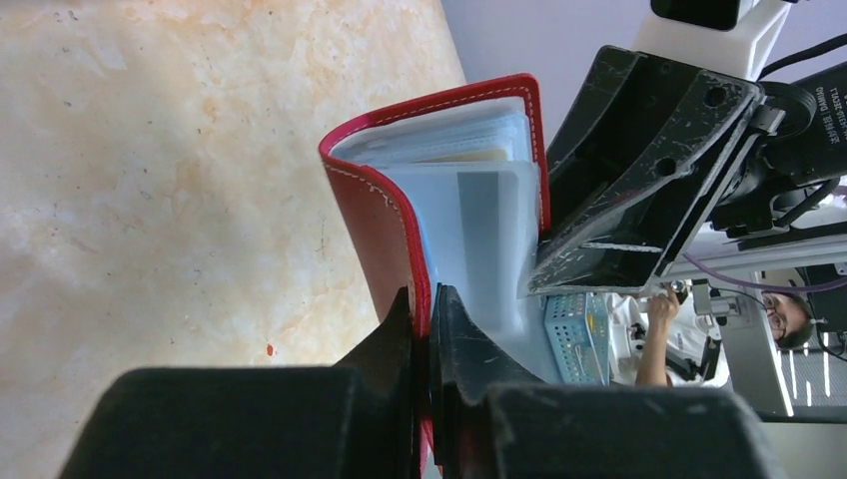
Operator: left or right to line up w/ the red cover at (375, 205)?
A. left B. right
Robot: A
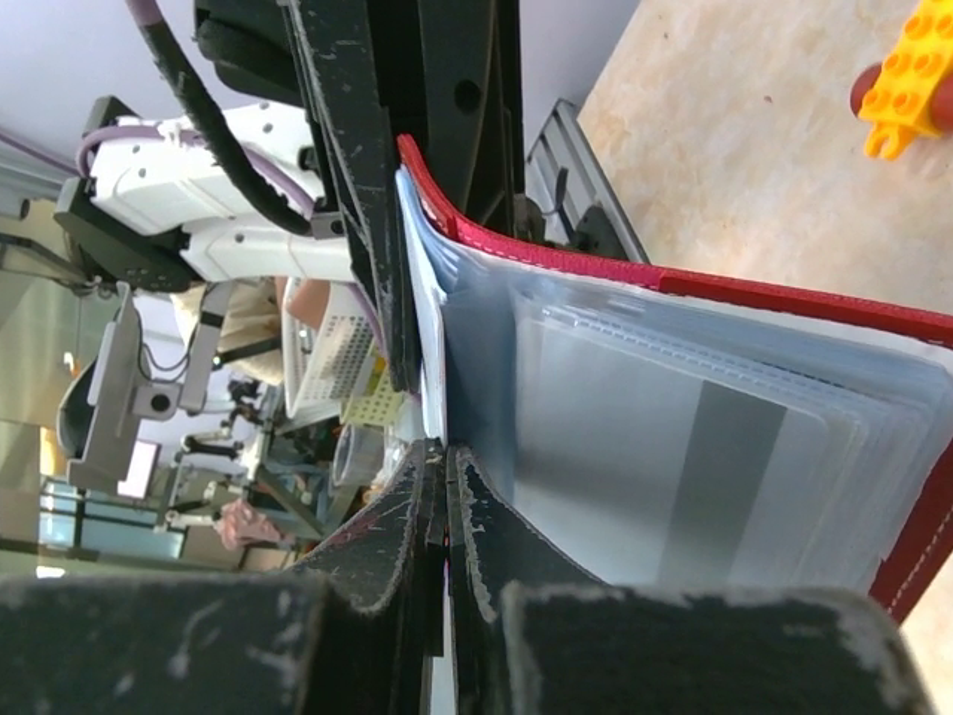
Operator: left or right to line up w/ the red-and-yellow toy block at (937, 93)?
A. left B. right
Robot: B
